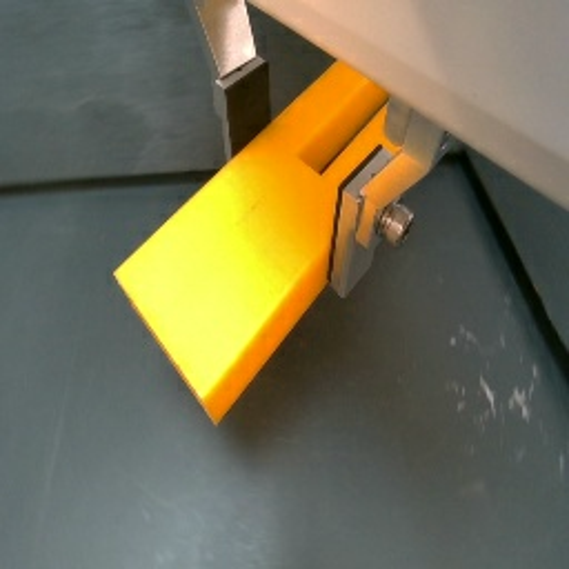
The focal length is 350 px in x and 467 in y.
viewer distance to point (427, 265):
8.2 inches.
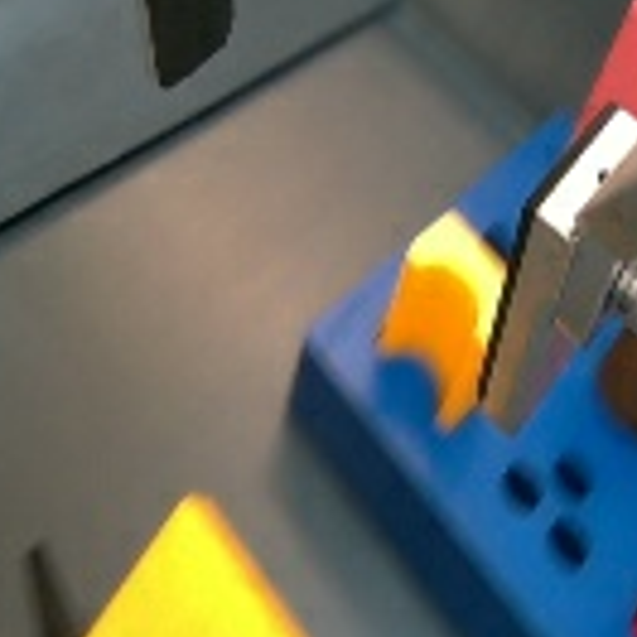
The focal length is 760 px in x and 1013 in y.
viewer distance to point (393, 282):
15.2 inches.
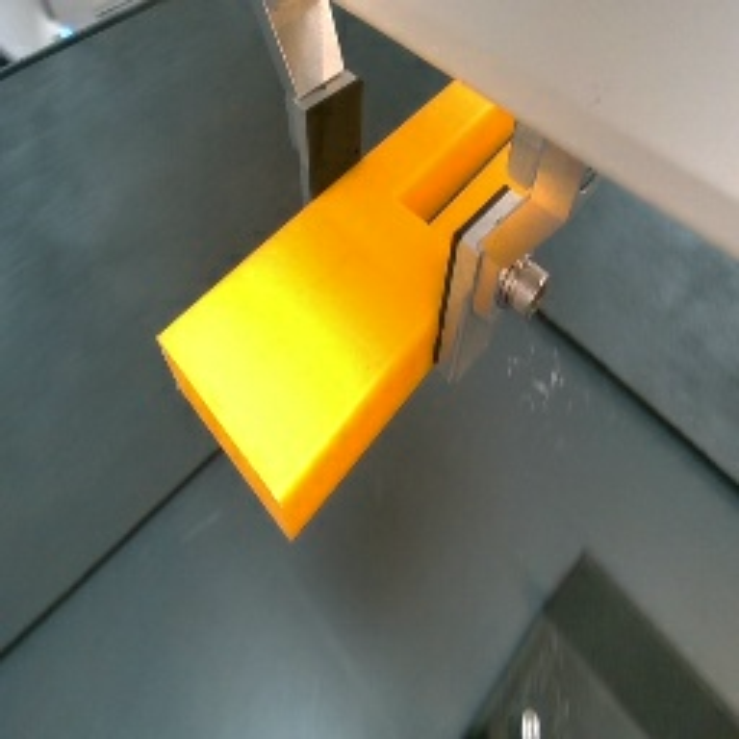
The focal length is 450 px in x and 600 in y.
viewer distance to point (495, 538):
11.9 inches.
